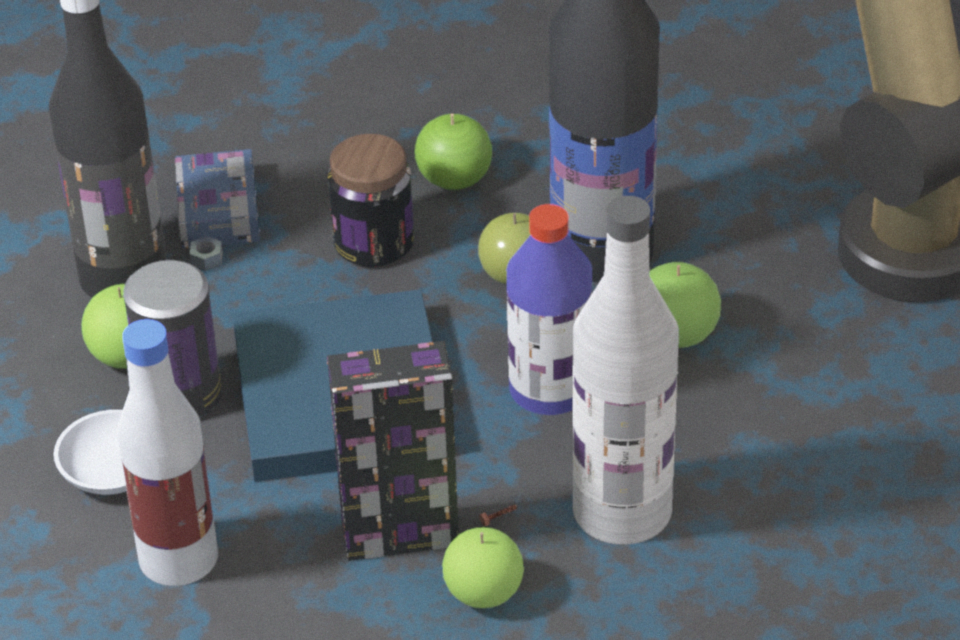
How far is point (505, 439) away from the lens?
2.047 meters

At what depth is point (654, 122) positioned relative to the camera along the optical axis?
209.8cm

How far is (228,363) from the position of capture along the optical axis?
211.9 centimetres

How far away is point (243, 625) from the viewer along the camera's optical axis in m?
1.913

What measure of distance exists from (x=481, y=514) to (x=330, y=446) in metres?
0.132

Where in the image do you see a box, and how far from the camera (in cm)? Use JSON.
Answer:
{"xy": [217, 197], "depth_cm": 222.9}

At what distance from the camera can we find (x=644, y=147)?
6.886ft

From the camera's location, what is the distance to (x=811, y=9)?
245.7 cm

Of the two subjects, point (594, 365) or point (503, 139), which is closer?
point (594, 365)

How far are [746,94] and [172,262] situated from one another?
612 mm

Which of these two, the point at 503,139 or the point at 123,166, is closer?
the point at 123,166

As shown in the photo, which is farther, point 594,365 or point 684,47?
point 684,47

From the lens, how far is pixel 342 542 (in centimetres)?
197.1

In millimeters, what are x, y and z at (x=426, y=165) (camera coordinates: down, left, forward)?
(-134, 46, 2244)

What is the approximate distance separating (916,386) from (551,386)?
0.974 ft

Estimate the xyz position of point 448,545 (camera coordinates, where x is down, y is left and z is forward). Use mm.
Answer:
(171, 24, 1962)

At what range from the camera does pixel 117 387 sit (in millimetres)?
2101

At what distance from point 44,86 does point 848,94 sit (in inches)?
29.19
